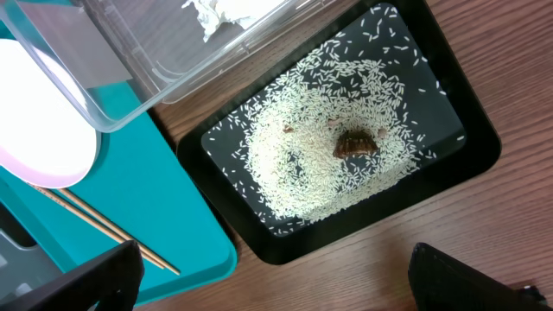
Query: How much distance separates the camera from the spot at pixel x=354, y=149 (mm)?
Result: Approximately 282 mm.
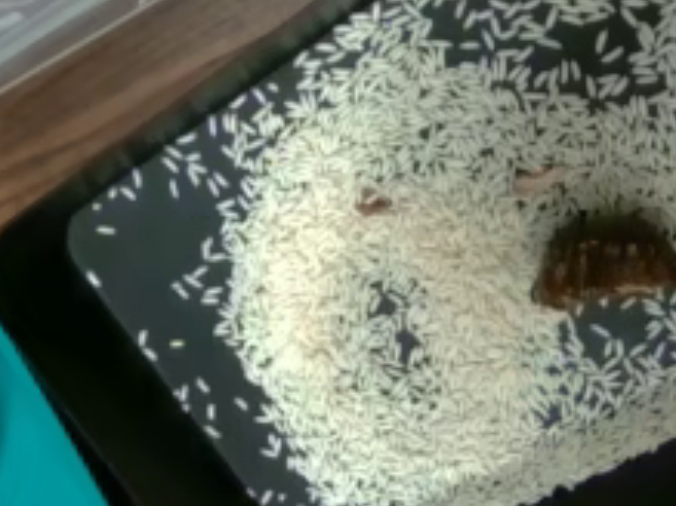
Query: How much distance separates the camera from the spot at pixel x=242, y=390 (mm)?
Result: Approximately 347 mm.
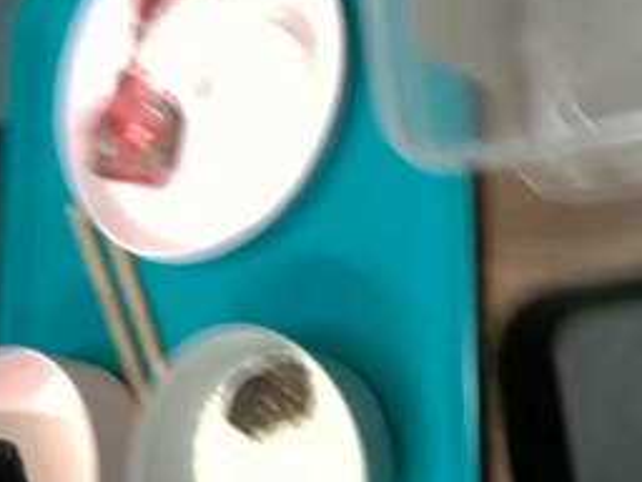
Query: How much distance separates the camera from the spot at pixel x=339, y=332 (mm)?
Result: Approximately 376 mm.
